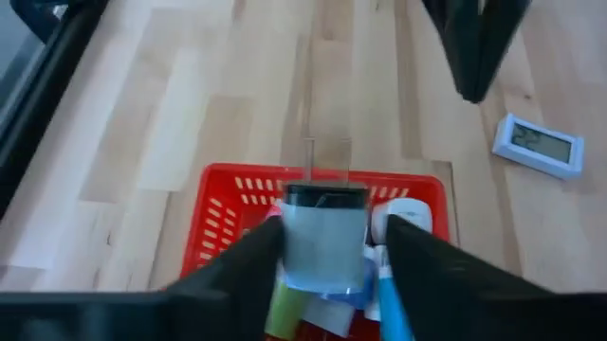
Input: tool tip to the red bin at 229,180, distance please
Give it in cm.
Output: ~11.4 cm.
